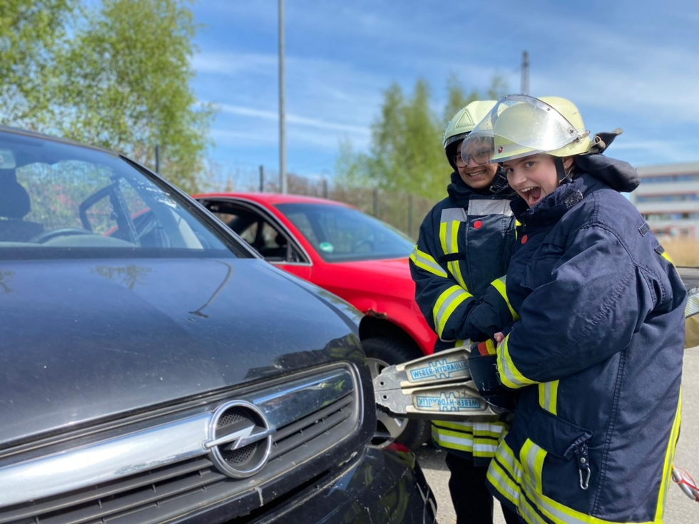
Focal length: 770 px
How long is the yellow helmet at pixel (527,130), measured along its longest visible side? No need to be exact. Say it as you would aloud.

one foot

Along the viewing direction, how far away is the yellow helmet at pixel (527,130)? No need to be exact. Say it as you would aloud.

six feet

